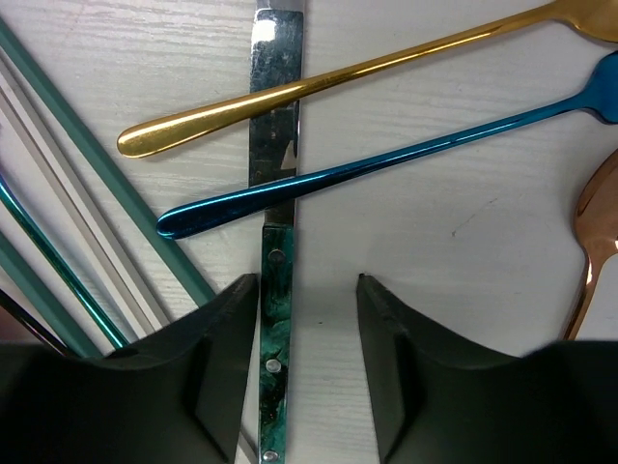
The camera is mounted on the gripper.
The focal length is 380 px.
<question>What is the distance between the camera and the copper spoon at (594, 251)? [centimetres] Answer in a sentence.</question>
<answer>From where the picture was taken, the copper spoon at (594, 251) is about 13.8 cm away.</answer>
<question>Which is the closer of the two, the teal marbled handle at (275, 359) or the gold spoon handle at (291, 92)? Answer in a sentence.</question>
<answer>Of the teal marbled handle at (275, 359) and the gold spoon handle at (291, 92), the shallower in depth is the gold spoon handle.</answer>
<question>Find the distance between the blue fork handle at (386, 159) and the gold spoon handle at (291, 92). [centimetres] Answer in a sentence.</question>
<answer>The gold spoon handle at (291, 92) lies at a distance from the blue fork handle at (386, 159) of about 4.1 cm.</answer>
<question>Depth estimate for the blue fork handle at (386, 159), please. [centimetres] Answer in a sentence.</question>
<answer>Seen from the camera, the blue fork handle at (386, 159) lies at a depth of 13.5 cm.</answer>
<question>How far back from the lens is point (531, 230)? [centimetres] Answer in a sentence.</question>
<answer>In this image, the depth of point (531, 230) is roughly 14.1 cm.</answer>
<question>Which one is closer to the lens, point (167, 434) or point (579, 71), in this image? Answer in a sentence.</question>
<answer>Between point (167, 434) and point (579, 71), the one closer to the camera is point (167, 434).</answer>
